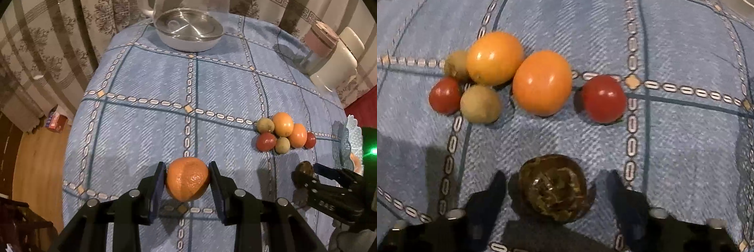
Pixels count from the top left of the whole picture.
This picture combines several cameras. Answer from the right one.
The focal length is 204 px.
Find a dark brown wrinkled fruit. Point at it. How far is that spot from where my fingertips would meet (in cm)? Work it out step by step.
Where the fingertips would meet: pixel (557, 178), depth ≈ 12.9 cm
Dark brown wrinkled fruit: pixel (552, 189), depth ≈ 10.5 cm
Forward = object depth - fingertip depth = 10.5 - 12.9 = -2.4 cm
Right of the fingertips ≈ -0.3 cm
Down from the fingertips ≈ -0.1 cm
Straight-line distance = √(forward² + right² + down²) = √((-2.4)² + (-0.3)² + (-0.1)²) = 2.4 cm
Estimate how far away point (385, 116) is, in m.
0.146
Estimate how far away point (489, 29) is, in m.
0.160
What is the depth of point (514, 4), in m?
0.167
